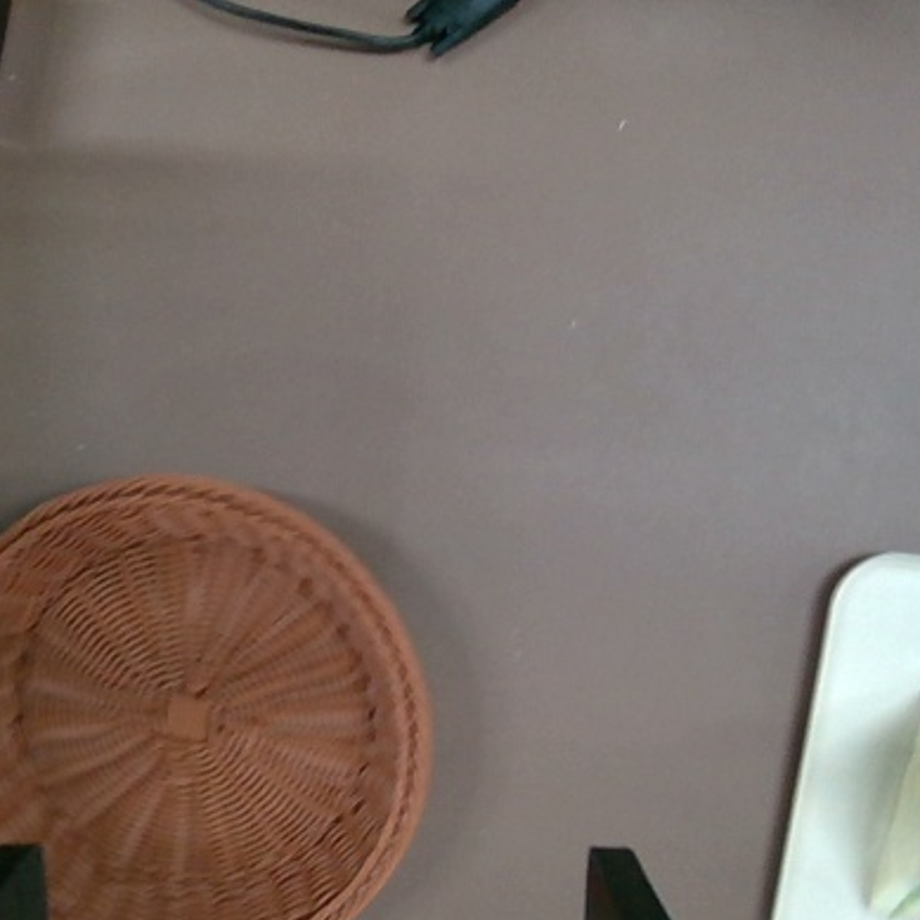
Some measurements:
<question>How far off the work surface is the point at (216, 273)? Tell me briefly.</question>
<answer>The point at (216, 273) is 0.0 centimetres above the work surface.</answer>
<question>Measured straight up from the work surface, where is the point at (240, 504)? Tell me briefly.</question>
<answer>Measured up from the work surface, the point at (240, 504) is at 5.7 centimetres.</answer>
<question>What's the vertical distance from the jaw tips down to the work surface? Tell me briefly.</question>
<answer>The fingertips are 39.3 centimetres off the work surface.</answer>
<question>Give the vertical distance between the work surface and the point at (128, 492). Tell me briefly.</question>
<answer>Relative to the work surface, the height of the point at (128, 492) is 5.7 centimetres.</answer>
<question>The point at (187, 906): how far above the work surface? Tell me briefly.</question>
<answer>The point at (187, 906) is 2.4 centimetres above the work surface.</answer>
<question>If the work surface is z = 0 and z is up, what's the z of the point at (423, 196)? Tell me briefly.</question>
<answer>The point at (423, 196) is 0.0 centimetres above the work surface.</answer>
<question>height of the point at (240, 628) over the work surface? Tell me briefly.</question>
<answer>Relative to the work surface, the height of the point at (240, 628) is 1.9 centimetres.</answer>
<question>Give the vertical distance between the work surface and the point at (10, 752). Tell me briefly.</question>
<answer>Measured up from the work surface, the point at (10, 752) is at 2.1 centimetres.</answer>
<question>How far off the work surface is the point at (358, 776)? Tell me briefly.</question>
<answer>Measured up from the work surface, the point at (358, 776) is at 1.5 centimetres.</answer>
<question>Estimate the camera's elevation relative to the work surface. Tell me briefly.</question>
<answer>The lens's height over the work surface is 54.7 centimetres.</answer>
